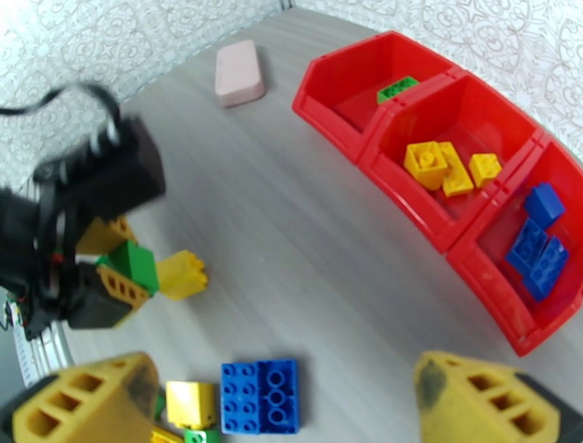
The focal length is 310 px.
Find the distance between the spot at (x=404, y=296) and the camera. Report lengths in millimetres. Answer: 248
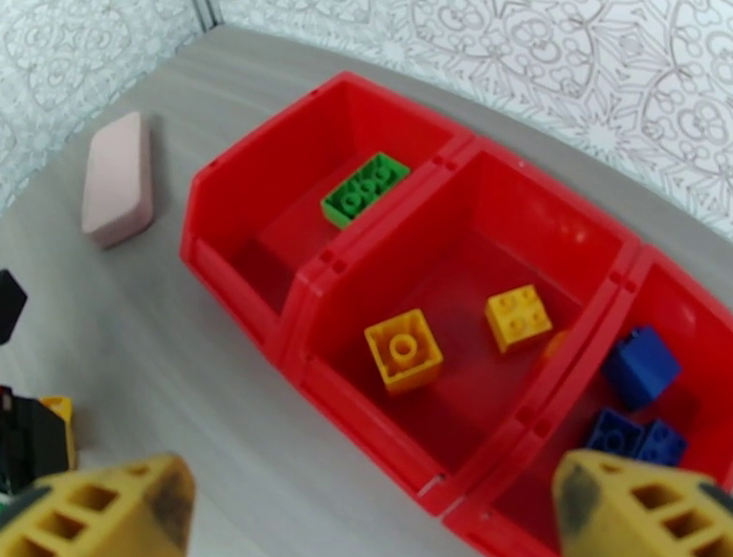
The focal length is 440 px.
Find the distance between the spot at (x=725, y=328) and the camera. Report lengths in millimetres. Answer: 176
